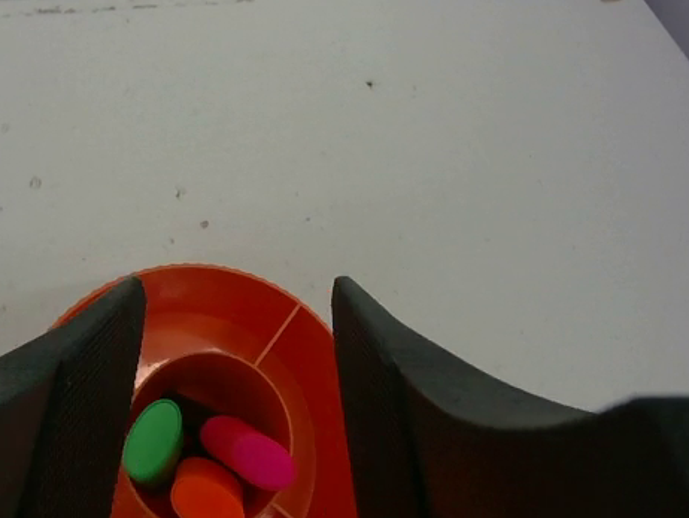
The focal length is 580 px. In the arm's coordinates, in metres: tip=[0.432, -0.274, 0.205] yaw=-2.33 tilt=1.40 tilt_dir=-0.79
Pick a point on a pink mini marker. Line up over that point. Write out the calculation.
Pink mini marker: at (263, 463)
Where the gripper would land: (194, 407)
Gap right in the picture ≈ 0.021 m
Gap up in the picture ≈ -0.024 m
Picture right, in the arm's axes = (cos(yaw), sin(yaw)) = (cos(-2.33), sin(-2.33)) = (-0.688, -0.725)
Picture up, in the arm's axes = (-sin(yaw), cos(yaw)) = (0.725, -0.688)
Move = gap right × picture right + gap up × picture up = 0.021 × (-0.688, -0.725) + (-0.024) × (0.725, -0.688) = (-0.032, 0.001) m
Target = tip + move = (0.432, -0.274) + (-0.032, 0.001) = (0.400, -0.273) m
Length of the move = √((-0.032)² + 0.001²) = 0.032 m
Already lined up (within 0.02 m)? 0.032 ≥ 0.02, so no
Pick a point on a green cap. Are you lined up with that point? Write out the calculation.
Green cap: at (154, 444)
Where the gripper would land: (194, 407)
Gap right in the picture ≈ -0.015 m
Gap up in the picture ≈ -0.019 m
Picture right, in the arm's axes = (cos(yaw), sin(yaw)) = (cos(-2.33), sin(-2.33)) = (-0.688, -0.725)
Picture up, in the arm's axes = (-sin(yaw), cos(yaw)) = (0.725, -0.688)
Move = gap right × picture right + gap up × picture up = -0.015 × (-0.688, -0.725) + (-0.019) × (0.725, -0.688) = (-0.003, 0.024) m
Target = tip + move = (0.432, -0.274) + (-0.003, 0.024) = (0.429, -0.250) m
Length of the move = √((-0.003)² + 0.024²) = 0.024 m
Lined up (within 0.02 m)? 0.024 ≥ 0.02, so no
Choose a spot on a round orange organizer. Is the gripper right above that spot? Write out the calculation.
Round orange organizer: at (200, 317)
Where the gripper would land: (194, 407)
Gap right in the picture ≈ 0.003 m
Gap up in the picture ≈ 0.049 m
Picture right, in the arm's axes = (cos(yaw), sin(yaw)) = (cos(-2.33), sin(-2.33)) = (-0.688, -0.725)
Picture up, in the arm's axes = (-sin(yaw), cos(yaw)) = (0.725, -0.688)
Move = gap right × picture right + gap up × picture up = 0.003 × (-0.688, -0.725) + 0.049 × (0.725, -0.688) = (0.033, -0.036) m
Target = tip + move = (0.432, -0.274) + (0.033, -0.036) = (0.465, -0.310) m
Length of the move = √(0.033² + (-0.036)²) = 0.049 m
Lined up (within 0.02 m)? 0.049 ≥ 0.02, so no
